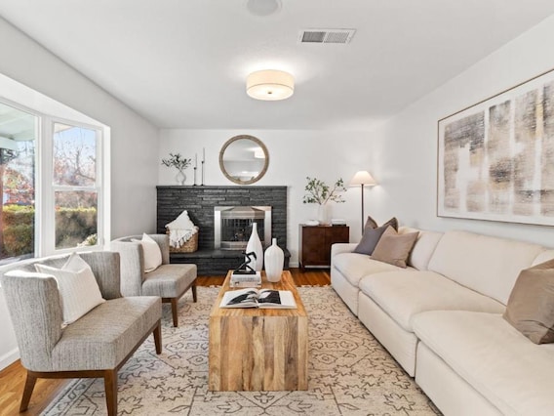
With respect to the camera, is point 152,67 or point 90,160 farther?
point 90,160

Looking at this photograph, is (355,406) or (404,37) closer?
(355,406)

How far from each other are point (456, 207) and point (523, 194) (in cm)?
77

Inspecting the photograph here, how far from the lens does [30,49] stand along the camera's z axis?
221cm

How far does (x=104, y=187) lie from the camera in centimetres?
352

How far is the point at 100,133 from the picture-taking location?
352 cm

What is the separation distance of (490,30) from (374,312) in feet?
7.43

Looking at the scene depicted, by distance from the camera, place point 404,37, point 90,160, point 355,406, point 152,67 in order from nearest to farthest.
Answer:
point 355,406, point 404,37, point 152,67, point 90,160

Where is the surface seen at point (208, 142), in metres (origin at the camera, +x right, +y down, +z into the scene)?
(-1.19, -1.14, 5.20)

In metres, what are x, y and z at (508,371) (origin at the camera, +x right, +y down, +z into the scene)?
(0.96, 0.68, 1.30)

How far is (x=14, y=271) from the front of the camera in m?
1.59

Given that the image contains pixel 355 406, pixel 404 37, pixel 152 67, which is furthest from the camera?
pixel 152 67

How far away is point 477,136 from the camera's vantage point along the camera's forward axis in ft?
9.08

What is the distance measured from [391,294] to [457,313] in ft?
1.62

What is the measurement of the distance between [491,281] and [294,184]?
3.48m

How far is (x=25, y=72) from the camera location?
2166 millimetres

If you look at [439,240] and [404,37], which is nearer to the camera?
[404,37]

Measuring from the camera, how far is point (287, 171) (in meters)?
5.33

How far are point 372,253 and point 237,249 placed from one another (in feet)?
7.21

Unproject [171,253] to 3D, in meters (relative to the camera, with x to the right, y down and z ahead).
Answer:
(-1.65, 0.71, 4.66)

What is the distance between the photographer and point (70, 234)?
319cm

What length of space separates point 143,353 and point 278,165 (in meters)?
3.69

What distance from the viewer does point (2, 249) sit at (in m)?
2.49
